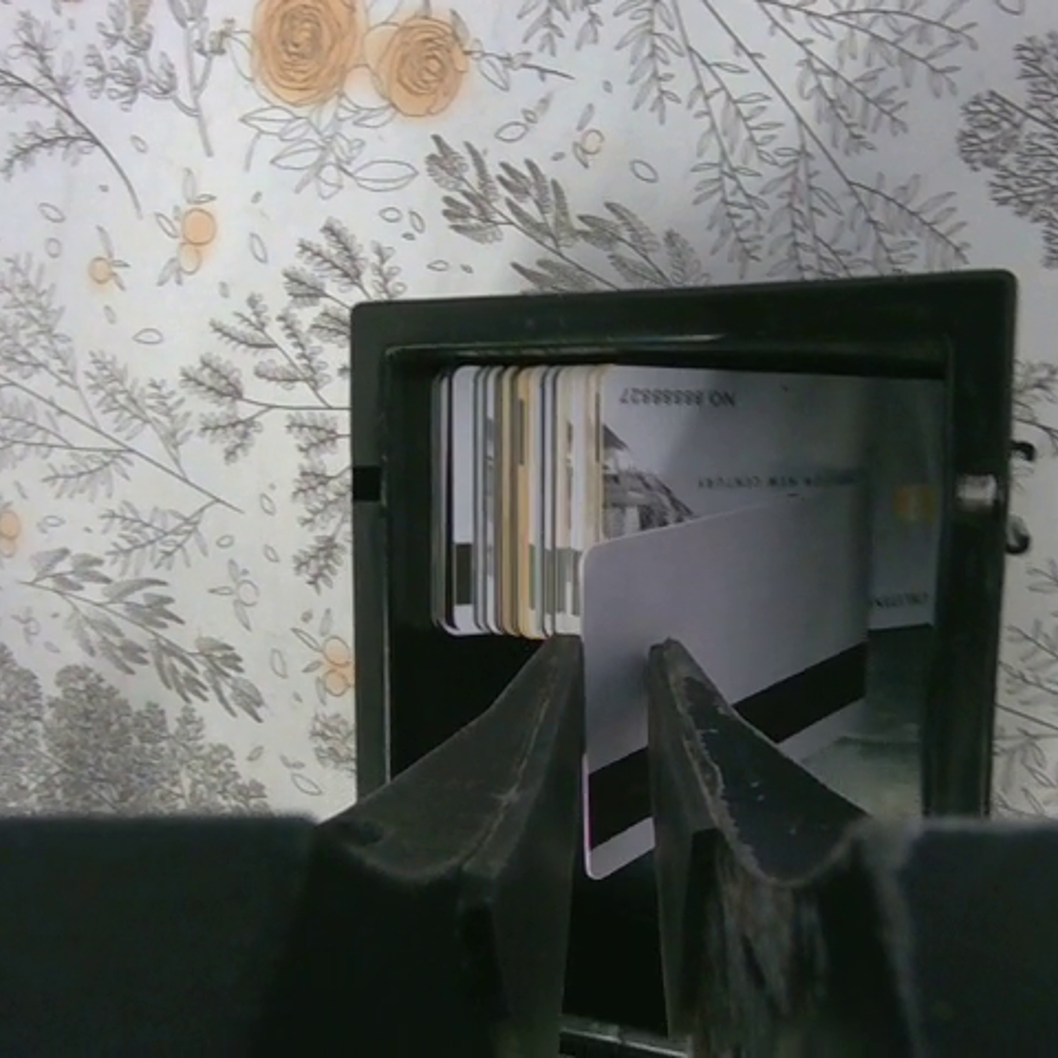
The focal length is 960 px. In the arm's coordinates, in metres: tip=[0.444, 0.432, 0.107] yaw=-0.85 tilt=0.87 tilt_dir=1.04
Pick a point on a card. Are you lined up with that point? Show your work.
Card: at (743, 583)
Spot straight below the gripper: (614, 656)
Offset right in the image ≈ 0.013 m
Offset up in the image ≈ 0.009 m
Image right, in the arm's axes = (cos(yaw), sin(yaw)) = (cos(-0.85), sin(-0.85)) = (0.660, -0.751)
Image up, in the arm's axes = (-sin(yaw), cos(yaw)) = (0.751, 0.660)
Move = offset right · image right + offset up · image up = 0.013 · (0.660, -0.751) + 0.009 · (0.751, 0.660) = (0.015, -0.004) m
New position = tip + move = (0.444, 0.432) + (0.015, -0.004) = (0.459, 0.428) m
Distance to move = √(0.015² + (-0.004)²) = 0.016 m
Lined up (within 0.02 m)? 0.016 < 0.02, so yes
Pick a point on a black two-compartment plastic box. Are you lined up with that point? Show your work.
Black two-compartment plastic box: at (918, 325)
Spot straight below the gripper: (614, 656)
Offset right in the image ≈ 0.044 m
Offset up in the image ≈ 0.052 m
Image right, in the arm's axes = (cos(yaw), sin(yaw)) = (cos(-0.85), sin(-0.85)) = (0.660, -0.751)
Image up, in the arm's axes = (-sin(yaw), cos(yaw)) = (0.751, 0.660)
Move = offset right · image right + offset up · image up = 0.044 · (0.660, -0.751) + 0.052 · (0.751, 0.660) = (0.068, 0.001) m
New position = tip + move = (0.444, 0.432) + (0.068, 0.001) = (0.512, 0.433) m
Distance to move = √(0.068² + 0.001²) = 0.068 m
Lined up (within 0.02 m)? 0.068 ≥ 0.02, so no
